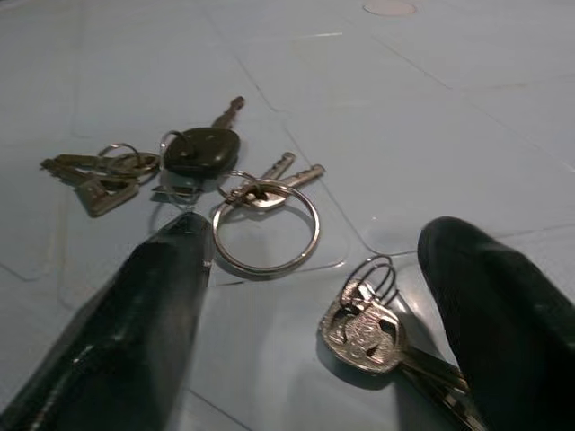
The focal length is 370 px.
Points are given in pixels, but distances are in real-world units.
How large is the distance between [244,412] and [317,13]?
31.3cm

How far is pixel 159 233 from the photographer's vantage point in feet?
0.286

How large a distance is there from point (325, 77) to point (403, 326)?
16.7 cm

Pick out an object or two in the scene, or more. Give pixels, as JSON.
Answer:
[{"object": "large ring", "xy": [266, 224]}]

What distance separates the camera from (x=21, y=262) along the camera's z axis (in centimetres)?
13.0

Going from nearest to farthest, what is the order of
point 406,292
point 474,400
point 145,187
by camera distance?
point 474,400 → point 406,292 → point 145,187

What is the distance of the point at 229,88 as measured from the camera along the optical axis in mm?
218

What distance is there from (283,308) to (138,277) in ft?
0.190

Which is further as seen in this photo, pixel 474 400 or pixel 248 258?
pixel 248 258

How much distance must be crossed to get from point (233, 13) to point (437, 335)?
0.304 meters

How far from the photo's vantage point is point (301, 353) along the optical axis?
105mm

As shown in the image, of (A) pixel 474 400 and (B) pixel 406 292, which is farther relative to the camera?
(B) pixel 406 292

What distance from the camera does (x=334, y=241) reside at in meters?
0.134

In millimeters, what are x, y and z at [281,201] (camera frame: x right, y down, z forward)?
(-2, -3, 145)

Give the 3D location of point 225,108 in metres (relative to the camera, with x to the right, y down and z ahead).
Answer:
(-0.034, -0.056, 0.202)

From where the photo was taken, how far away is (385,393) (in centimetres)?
9.7

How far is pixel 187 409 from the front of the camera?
0.310 ft

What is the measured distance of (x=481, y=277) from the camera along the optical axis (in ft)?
0.234
